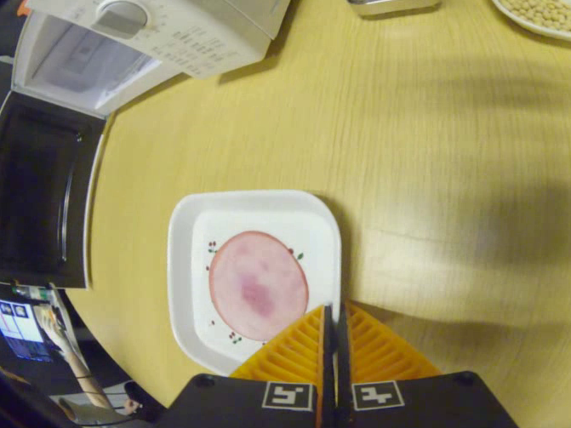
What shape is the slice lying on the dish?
The slice is round.
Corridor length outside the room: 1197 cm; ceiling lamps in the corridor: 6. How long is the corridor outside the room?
The corridor outside the room is 1197 cm long.
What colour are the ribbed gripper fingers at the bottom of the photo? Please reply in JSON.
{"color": "orange"}
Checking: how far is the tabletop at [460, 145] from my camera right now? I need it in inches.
4.6
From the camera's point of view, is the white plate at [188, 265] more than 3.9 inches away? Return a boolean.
true
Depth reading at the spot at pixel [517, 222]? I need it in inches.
3.9
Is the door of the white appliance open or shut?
The appliance's door is open.
